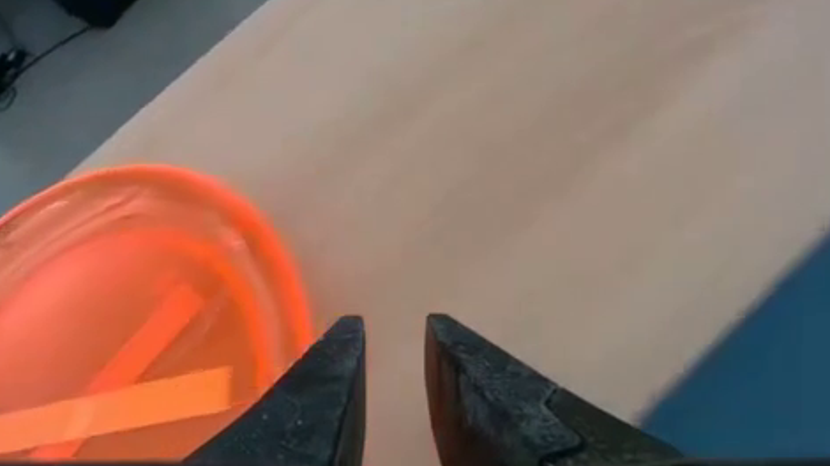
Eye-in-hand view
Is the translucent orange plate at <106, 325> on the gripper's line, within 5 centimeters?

No

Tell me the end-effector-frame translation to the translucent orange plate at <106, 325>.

Left by 8.4 centimeters, then down by 2.8 centimeters, then forward by 5.9 centimeters

